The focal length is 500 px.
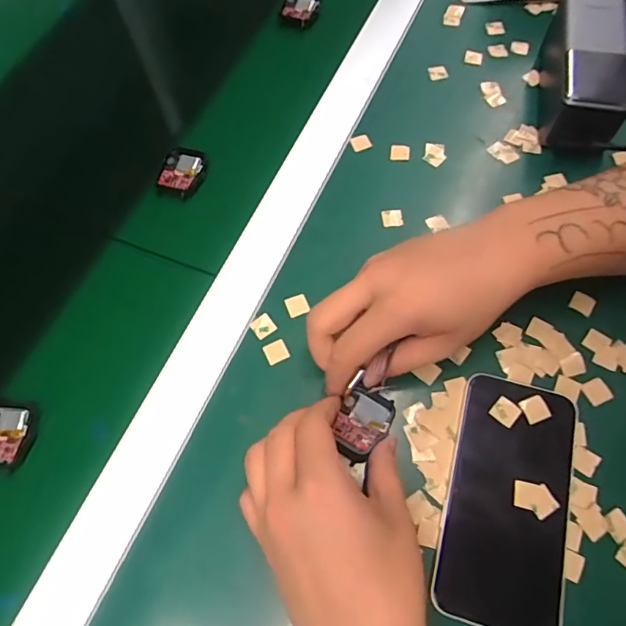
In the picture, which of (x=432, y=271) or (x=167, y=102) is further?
(x=167, y=102)

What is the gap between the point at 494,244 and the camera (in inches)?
11.80

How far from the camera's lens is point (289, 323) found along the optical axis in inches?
14.19

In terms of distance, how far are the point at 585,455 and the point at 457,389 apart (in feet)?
0.29

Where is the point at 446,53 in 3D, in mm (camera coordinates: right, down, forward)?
(127, -245, 472)

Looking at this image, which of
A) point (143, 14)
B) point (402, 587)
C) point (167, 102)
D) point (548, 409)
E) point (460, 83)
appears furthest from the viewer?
point (167, 102)

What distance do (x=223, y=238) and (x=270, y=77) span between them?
327 millimetres

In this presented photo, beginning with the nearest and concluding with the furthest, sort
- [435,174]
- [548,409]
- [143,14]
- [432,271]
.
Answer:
1. [432,271]
2. [548,409]
3. [435,174]
4. [143,14]

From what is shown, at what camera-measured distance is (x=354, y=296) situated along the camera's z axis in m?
0.29

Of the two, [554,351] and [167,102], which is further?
[167,102]

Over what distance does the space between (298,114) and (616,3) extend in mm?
633

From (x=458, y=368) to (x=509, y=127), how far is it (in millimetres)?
233

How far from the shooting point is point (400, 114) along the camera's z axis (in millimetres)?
438

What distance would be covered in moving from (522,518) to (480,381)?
0.09 metres

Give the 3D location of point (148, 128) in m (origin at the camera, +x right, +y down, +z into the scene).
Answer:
(-0.314, -0.352, 0.948)

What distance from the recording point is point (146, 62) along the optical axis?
0.87 m

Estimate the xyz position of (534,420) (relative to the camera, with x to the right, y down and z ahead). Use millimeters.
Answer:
(143, 69, 319)

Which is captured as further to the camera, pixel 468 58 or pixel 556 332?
pixel 468 58

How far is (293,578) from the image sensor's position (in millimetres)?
240

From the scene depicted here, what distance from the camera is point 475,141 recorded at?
0.43m

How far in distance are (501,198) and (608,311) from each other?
11.9 centimetres

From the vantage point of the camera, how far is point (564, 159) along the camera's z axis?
0.42 meters

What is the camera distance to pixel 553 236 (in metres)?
0.30
